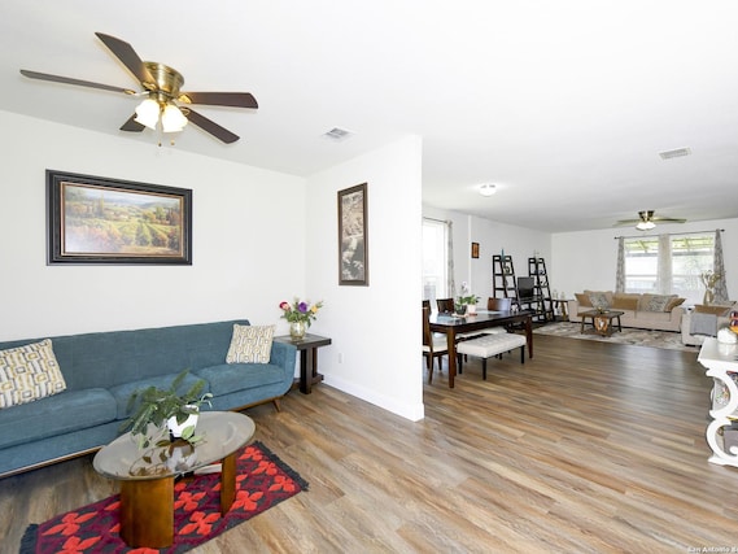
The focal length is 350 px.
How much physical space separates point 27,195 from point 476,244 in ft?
22.2

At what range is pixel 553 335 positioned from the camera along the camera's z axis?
7.29m

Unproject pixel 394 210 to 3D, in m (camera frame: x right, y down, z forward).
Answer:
(0.25, -0.63, 3.35)

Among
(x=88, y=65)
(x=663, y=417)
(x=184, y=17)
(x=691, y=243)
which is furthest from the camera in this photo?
(x=691, y=243)

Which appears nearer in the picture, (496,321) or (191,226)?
(191,226)

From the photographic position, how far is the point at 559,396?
144 inches

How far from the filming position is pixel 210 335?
3551 mm

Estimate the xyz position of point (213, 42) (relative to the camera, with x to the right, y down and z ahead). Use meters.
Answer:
(-0.84, -1.27, 1.95)

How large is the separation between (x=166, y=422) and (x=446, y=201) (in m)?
5.19

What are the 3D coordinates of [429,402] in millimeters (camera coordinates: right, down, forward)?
(628, 1279, 3579)

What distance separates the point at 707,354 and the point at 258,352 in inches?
144

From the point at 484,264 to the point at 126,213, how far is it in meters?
6.49

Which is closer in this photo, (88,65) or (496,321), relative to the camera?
(88,65)

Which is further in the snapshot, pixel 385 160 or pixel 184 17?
pixel 385 160

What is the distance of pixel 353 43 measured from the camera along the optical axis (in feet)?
6.32

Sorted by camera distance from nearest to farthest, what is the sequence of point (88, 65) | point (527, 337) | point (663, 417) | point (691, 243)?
point (88, 65)
point (663, 417)
point (527, 337)
point (691, 243)

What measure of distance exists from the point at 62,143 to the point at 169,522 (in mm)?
3056

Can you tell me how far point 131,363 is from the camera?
10.1 ft

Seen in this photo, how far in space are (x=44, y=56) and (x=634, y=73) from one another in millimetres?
3548

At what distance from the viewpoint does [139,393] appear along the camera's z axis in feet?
8.18

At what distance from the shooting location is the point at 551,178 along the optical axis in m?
4.55

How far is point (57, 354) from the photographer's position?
9.18 ft

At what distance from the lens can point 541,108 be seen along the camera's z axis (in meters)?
2.65
